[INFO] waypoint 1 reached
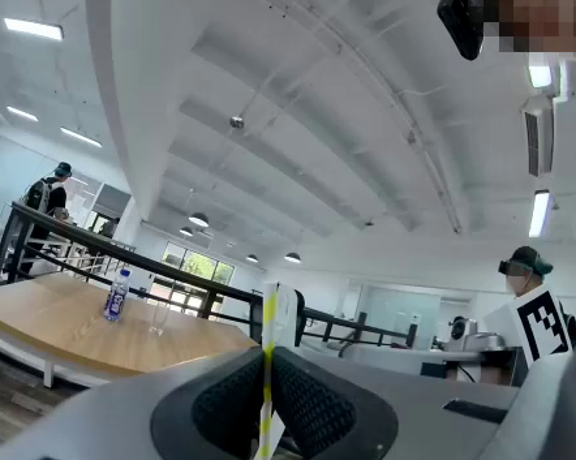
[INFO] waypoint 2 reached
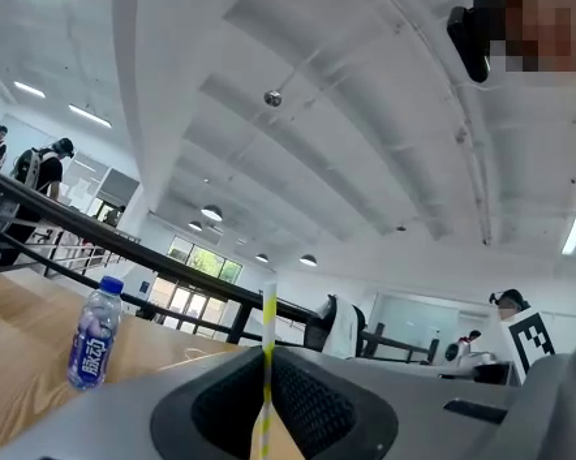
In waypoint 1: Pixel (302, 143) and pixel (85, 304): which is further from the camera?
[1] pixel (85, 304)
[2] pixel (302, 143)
2

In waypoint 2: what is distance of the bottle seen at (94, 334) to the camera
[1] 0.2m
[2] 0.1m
1

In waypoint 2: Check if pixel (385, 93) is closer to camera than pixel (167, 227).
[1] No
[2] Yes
2

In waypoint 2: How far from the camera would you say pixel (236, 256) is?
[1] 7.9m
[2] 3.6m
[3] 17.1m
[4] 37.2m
1

